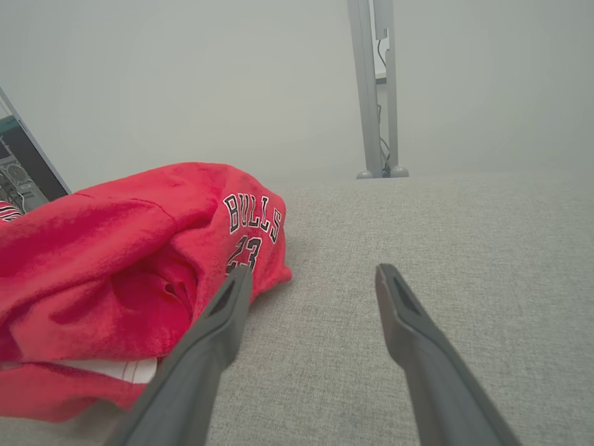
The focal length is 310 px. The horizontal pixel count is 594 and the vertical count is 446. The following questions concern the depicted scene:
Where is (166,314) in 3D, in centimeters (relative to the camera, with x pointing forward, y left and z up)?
(18.2, 7.6, -5.4)

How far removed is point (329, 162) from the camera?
71.3 centimetres

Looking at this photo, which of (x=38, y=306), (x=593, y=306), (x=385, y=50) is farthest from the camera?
(x=385, y=50)

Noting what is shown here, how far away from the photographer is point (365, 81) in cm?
59.9

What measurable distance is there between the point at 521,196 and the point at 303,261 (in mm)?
223

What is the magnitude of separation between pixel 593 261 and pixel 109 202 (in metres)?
0.323

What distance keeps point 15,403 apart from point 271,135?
0.640m

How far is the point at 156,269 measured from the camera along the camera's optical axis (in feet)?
0.623

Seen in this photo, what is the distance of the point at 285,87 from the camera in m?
0.643

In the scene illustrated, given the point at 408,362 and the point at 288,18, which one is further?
the point at 288,18

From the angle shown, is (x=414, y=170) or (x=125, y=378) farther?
(x=414, y=170)

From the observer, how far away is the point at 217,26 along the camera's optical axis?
2.009 feet

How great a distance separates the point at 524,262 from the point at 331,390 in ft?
0.546

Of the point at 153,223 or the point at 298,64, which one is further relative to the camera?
the point at 298,64

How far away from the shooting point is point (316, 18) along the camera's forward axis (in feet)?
1.835

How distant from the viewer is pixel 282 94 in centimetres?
65.4

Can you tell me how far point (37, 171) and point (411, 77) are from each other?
5.118 feet

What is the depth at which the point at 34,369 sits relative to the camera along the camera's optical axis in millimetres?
149

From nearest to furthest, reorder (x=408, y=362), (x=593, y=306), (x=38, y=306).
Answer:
(x=408, y=362), (x=38, y=306), (x=593, y=306)

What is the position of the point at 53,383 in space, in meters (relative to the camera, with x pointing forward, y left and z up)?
(0.152, 0.120, -0.079)

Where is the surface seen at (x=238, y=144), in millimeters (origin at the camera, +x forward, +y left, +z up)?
(749, 140, 189)

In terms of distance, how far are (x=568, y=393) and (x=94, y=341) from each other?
0.235 m

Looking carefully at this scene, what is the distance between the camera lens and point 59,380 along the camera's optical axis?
0.152 metres
